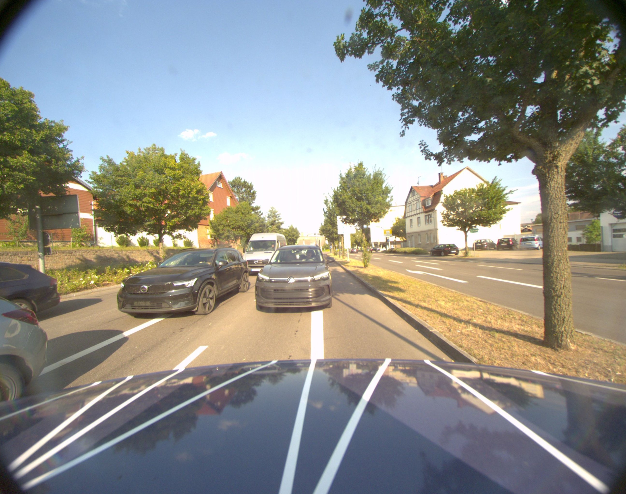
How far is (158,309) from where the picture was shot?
4.34 meters

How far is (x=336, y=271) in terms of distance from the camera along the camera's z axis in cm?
1480

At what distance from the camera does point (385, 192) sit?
41.7 feet

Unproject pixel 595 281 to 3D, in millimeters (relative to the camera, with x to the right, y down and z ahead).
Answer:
(10789, 1228, 8418)

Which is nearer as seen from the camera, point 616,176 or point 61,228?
point 61,228

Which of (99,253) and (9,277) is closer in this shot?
(9,277)

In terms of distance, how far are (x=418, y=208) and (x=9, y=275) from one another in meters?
42.1

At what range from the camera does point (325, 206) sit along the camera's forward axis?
23585mm

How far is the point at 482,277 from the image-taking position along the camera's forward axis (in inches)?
401

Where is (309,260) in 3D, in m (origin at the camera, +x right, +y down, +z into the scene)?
(-0.17, 0.34, 6.91)

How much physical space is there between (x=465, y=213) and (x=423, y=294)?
2251 cm

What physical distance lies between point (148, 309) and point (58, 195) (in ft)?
32.8

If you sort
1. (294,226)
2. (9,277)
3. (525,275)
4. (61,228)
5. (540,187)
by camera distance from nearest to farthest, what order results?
(540,187)
(9,277)
(61,228)
(525,275)
(294,226)

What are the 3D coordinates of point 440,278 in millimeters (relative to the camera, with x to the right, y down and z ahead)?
(5936, 1361, 10307)

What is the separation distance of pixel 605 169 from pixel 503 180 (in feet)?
29.7

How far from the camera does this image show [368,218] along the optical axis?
38.8 feet

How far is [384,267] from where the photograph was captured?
51.1 ft

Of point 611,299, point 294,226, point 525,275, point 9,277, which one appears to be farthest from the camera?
point 294,226

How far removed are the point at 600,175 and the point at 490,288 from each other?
392 inches

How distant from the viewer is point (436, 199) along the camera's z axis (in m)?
33.6

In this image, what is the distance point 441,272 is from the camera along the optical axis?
12.3 metres

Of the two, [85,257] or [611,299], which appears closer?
[611,299]

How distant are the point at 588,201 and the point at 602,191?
76 cm
